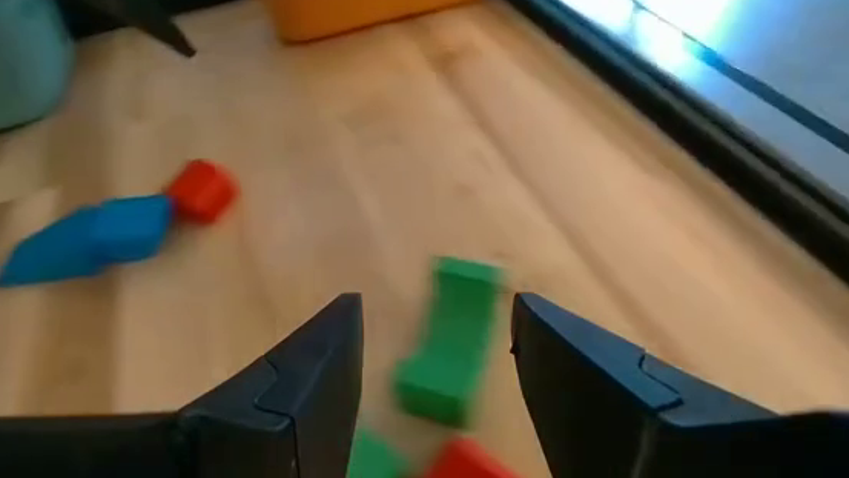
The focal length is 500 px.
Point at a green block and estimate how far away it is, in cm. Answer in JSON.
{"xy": [436, 380], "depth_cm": 18.1}
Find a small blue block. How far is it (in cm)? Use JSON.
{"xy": [132, 223], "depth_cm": 25.9}
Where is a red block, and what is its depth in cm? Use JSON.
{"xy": [204, 189], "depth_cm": 27.8}
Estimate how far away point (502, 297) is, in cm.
23.3
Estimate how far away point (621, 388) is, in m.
0.07
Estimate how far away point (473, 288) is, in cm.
20.9
